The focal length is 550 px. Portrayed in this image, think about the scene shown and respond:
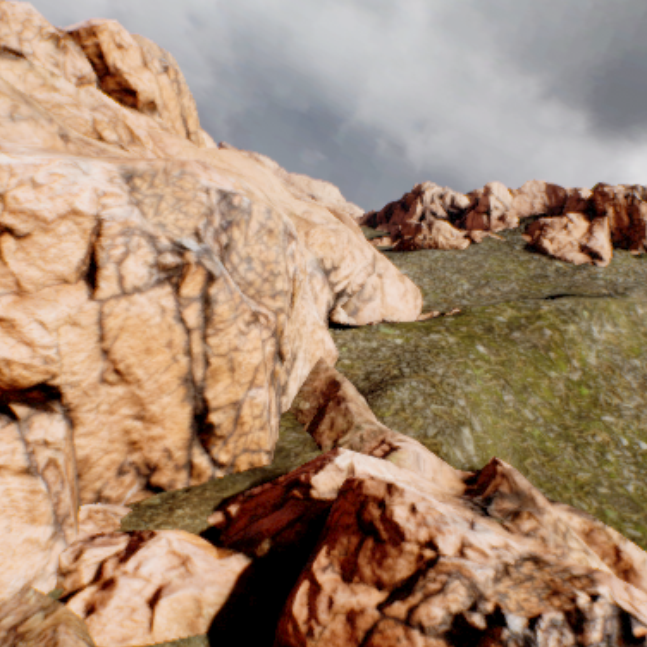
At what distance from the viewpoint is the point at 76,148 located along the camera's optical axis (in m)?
30.1

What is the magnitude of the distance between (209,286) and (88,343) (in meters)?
5.74

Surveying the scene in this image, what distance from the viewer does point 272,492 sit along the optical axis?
25.5 m

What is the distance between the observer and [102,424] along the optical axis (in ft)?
77.7

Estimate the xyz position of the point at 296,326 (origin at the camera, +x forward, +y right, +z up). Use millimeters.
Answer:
(36336, -1657, -295)

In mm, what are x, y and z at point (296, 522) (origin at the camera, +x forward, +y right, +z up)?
(22678, -1076, -8386)

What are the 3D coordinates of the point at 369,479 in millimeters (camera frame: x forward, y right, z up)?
(20901, 1802, -6087)

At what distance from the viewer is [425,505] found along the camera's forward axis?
63.2 feet

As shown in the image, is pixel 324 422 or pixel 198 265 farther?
pixel 324 422

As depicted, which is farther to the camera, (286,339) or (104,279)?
(286,339)

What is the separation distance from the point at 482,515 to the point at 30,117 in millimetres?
30486

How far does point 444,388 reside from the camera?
39155 millimetres

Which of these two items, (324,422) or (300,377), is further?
(300,377)

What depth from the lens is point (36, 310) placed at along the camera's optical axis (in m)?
21.3

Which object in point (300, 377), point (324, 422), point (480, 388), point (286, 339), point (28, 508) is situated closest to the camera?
point (28, 508)

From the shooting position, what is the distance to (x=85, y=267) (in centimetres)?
2273

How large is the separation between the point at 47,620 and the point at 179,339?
11747 mm

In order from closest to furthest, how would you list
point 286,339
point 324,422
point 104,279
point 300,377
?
point 104,279, point 286,339, point 324,422, point 300,377

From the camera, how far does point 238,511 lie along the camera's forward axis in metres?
25.2

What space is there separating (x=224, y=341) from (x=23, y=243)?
915cm

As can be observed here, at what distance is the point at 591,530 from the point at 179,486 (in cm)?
2100

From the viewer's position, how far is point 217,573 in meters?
21.2

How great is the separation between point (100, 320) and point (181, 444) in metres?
7.62
